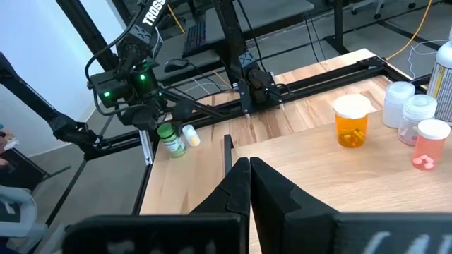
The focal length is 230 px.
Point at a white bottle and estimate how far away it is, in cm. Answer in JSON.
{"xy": [440, 87], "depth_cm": 28.6}
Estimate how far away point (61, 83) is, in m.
2.680
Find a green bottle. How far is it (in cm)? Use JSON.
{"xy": [173, 142], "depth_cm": 62.2}
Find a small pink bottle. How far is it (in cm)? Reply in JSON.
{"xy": [433, 129], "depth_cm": 24.2}
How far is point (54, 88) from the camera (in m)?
2.617
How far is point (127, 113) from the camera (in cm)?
53.3
